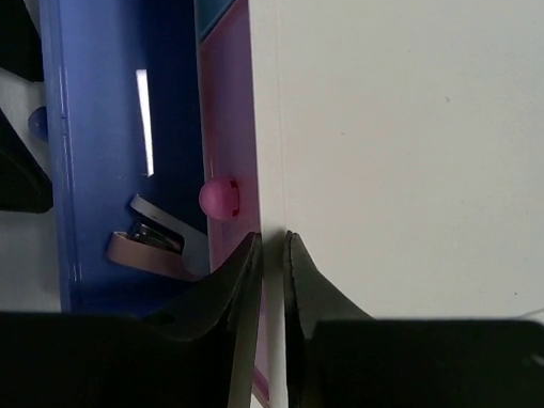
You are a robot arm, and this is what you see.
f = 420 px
Is pixel (267,360) or pixel (22,360) the nearer one?
=> pixel (22,360)
Give me the range from the camera to pixel (12,132). (in cm)
=> approx. 16.1 cm
Which of pixel (252,51) and pixel (423,241) is the camera farther from?
=> pixel (423,241)
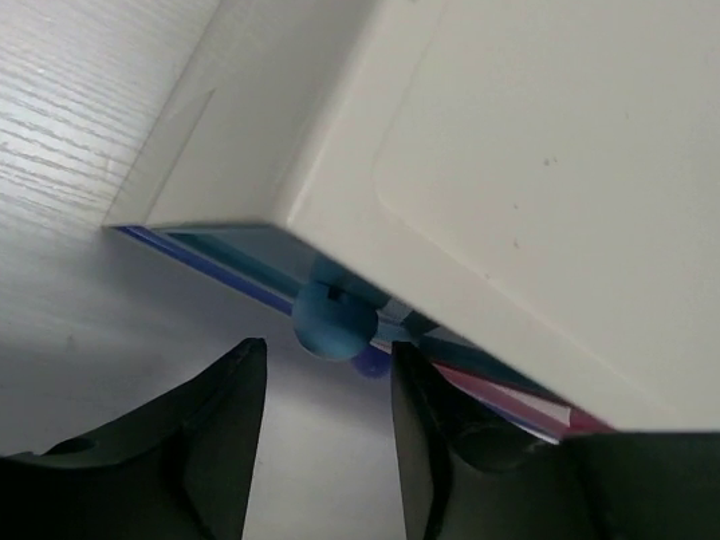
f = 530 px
Is pixel (688,71) or pixel (530,198) the nearer one?
=> pixel (530,198)
Give me the range from the camera to pixel (376,314). (in cm)
=> approx. 11.9 cm
Which of pixel (118,517) and pixel (650,60) is the camera farther from?
=> pixel (650,60)
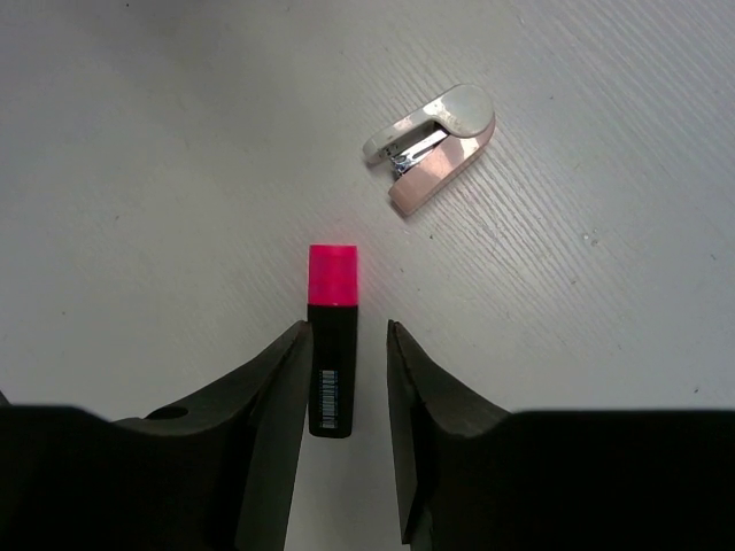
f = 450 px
Give me the range from the camera to pixel (650,248). (in cm)
=> approx. 23.0 cm
Which of pixel (566,85) and pixel (93,332) is the camera farther from?
=> pixel (93,332)
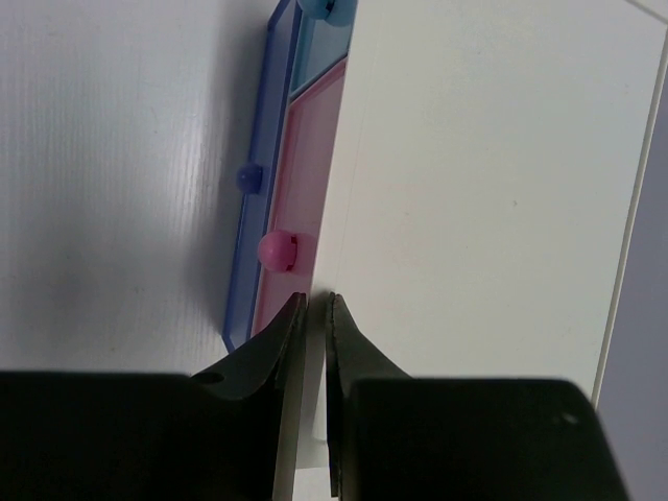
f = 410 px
Give me the range from the camera to pixel (640,416). (in cm)
=> approx. 37.9 cm
Which of pixel (99,27) and pixel (289,407) is the camera farther from?
=> pixel (99,27)
